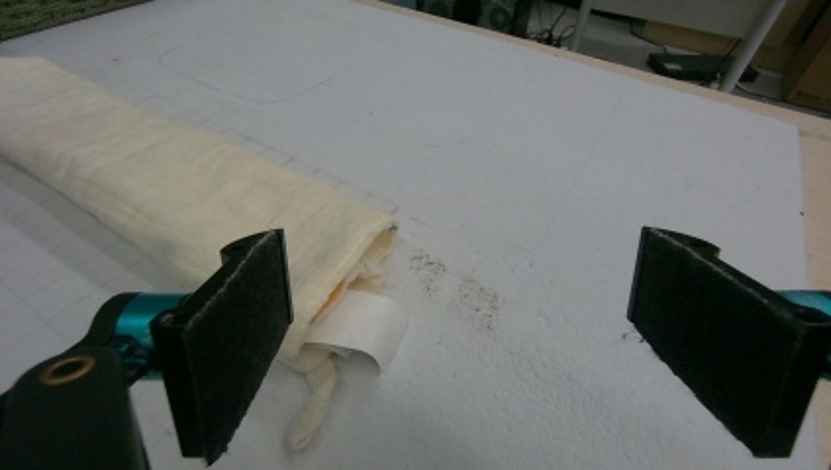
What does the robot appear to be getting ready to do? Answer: It seems to be approaching the folded fabric item on the table, possibly to pick it up, though the photo alone doesn't make this certain.
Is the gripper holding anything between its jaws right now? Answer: No, the jaws are open and not gripping anything.
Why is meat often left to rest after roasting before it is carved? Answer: Resting helps the meat keep more of its juices when it is cut.
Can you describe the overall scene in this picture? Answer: Two black gripper pads with teal parts reach over a white surface that has faint lines and a few dark specks on it. On the left lies a long, cream-coloured fabric item with a white tag and a short cord at its end. Cables and a table leg can be seen in the background at the top right.
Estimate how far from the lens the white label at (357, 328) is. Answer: ~0.17 metres.
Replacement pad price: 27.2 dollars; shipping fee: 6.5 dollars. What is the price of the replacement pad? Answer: The replacement pad costs 27.2 dollars.
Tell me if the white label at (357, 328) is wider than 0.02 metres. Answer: Yes.
